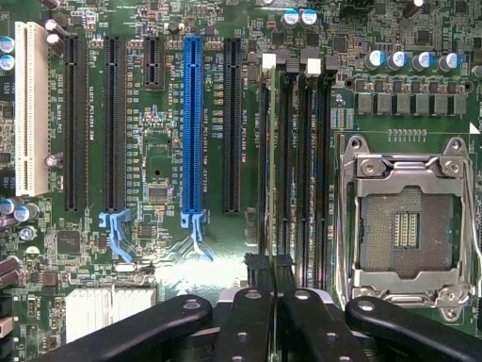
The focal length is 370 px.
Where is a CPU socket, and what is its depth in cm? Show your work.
Pixel: (407, 239)
Opposite edges: (335, 226), (475, 230)
Apparent size = √((475 - 335)² + (230 - 226)²) = 140 px
Physical size ≈ 7.6 cm
Depth = focal length × physical size / apparent size = 370 × 7.6 / 140 = 20.1 cm
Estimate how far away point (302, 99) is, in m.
0.198
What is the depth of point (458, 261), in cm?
20.1
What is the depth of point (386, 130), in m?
0.202
